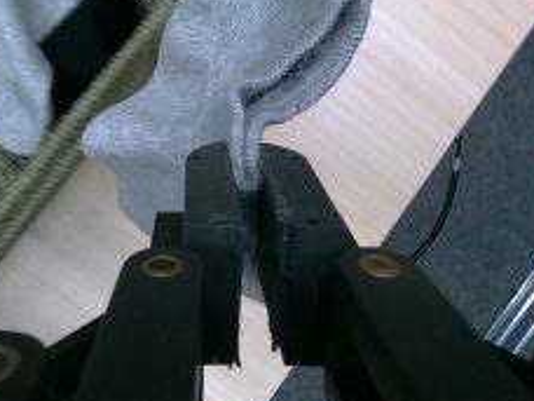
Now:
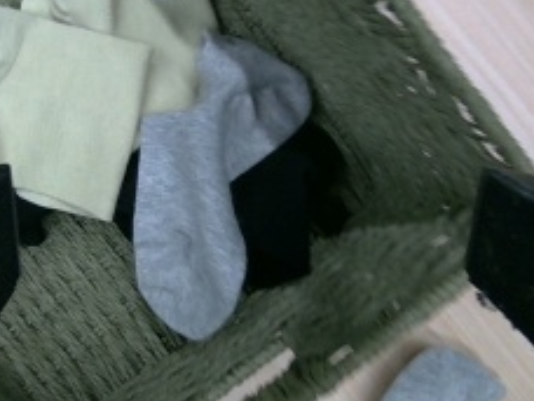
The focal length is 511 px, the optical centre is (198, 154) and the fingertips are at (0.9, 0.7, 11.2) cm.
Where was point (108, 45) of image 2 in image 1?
out of view
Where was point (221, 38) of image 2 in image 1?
out of view
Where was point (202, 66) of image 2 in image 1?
out of view
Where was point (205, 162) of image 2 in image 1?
[3, 10]
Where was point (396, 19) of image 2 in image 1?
out of view
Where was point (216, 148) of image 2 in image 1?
out of view
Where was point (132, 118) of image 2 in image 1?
out of view
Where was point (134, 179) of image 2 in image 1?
out of view
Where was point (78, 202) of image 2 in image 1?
out of view
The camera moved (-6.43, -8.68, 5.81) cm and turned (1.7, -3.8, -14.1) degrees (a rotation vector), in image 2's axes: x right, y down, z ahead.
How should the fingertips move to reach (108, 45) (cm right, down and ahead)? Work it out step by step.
In image 1: out of view, so can't triangulate
Depth by eye ~ 22.8 cm
Right of the camera = (x - centre x) * depth / focal length = (108 - 198) * 22.8 / 511 = -4.0 cm
Down from the camera = (y - centre y) * depth / focal length = (45 - 154) * 22.8 / 511 = -4.9 cm
From the fingertips = (right, down, depth) - fingertips = (-4.0, -4.9, 22.8) - (0.9, 0.7, 11.2) = (-4.9, -5.6, 11.6) cm
Between the fingers? no
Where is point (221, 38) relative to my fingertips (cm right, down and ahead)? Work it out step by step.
In image 1: out of view, so can't triangulate
Depth by eye ~ 23.3 cm
Right of the camera = (x - centre x) * depth / focal length = (221 - 198) * 23.3 / 511 = 1.0 cm
Down from the camera = (y - centre y) * depth / focal length = (38 - 154) * 23.3 / 511 = -5.3 cm
From the fingertips = (right, down, depth) - fingertips = (1.0, -5.3, 23.3) - (0.9, 0.7, 11.2) = (0.1, -6.0, 12.1) cm
Between the fingers? no
